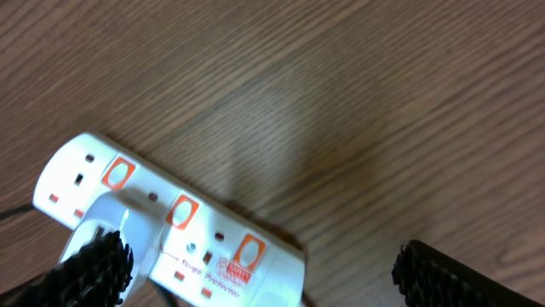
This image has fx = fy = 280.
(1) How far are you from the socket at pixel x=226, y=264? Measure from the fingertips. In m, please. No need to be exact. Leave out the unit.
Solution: 0.11
